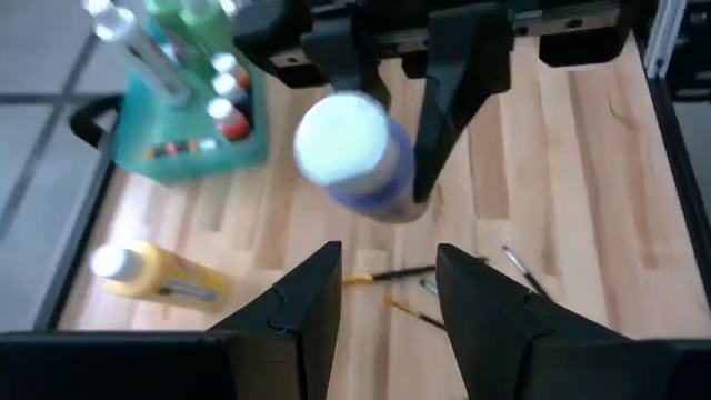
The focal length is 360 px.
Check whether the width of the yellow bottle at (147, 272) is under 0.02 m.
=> no
